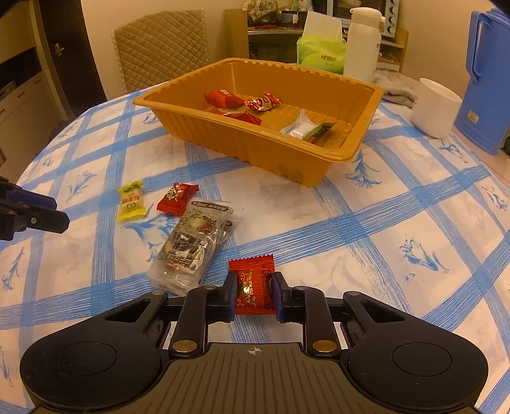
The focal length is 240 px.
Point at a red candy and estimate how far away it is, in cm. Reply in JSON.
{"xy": [174, 202], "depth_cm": 21.1}
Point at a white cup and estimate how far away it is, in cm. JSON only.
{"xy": [436, 107], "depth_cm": 26.0}
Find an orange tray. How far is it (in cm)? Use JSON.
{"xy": [347, 102], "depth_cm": 29.4}
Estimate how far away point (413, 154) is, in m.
0.27
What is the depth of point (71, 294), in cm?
16.6
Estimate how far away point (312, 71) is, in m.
0.30
